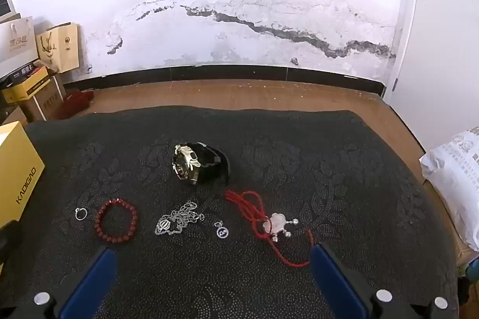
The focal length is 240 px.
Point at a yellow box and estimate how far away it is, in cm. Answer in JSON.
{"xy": [21, 92], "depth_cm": 96.2}
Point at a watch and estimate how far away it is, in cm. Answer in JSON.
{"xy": [198, 163], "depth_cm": 29.4}
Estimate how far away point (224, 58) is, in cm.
140.5
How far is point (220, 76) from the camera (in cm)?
149.8
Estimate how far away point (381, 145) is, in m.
0.368
